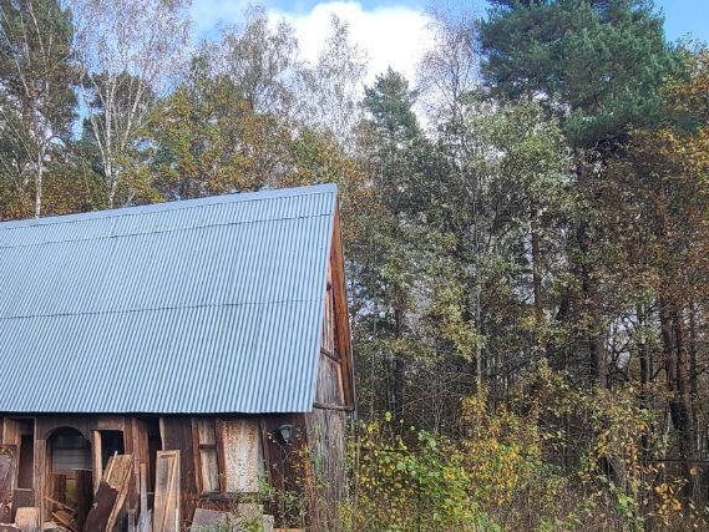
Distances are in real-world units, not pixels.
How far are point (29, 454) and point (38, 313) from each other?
2.44 m

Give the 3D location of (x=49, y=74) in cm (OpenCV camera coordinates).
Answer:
(-845, -532, 2011)

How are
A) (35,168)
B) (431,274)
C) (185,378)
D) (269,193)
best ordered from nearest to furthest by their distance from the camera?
(185,378) < (269,193) < (431,274) < (35,168)

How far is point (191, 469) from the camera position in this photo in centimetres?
981

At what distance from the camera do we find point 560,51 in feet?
64.8

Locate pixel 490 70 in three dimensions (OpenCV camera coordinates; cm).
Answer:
(355, -524, 2100)

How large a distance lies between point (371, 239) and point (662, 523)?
972 centimetres

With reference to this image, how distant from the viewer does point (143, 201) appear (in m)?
20.8

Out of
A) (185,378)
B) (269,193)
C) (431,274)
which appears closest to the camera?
(185,378)

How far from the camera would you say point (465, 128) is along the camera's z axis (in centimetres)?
1854

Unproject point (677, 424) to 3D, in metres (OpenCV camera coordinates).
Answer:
(7.41, 3.69, 18.85)

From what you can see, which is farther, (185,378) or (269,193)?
(269,193)

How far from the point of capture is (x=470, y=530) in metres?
7.17

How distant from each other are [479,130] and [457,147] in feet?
2.92

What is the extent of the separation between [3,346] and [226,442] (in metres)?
4.43

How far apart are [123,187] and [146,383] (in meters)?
11.7

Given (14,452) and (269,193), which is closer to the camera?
(14,452)

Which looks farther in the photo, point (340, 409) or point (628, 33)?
point (628, 33)

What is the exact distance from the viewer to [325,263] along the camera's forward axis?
11287 mm

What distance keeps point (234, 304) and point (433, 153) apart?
382 inches

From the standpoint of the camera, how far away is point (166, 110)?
21.6 metres

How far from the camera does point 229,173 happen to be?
71.0ft

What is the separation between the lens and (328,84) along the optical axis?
24.2 meters
